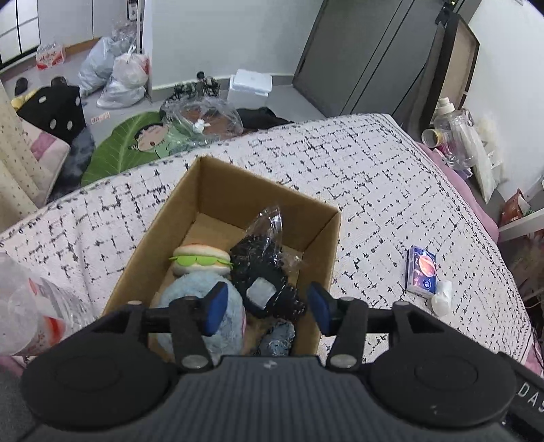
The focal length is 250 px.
please estimate depth for the point at <171, 233>
0.234 metres
The point at <218, 102> — depth?
0.964 metres
Not the pixel distance, the real one: how far is the point at <254, 283> from the point at <244, 18>?
1.303 metres
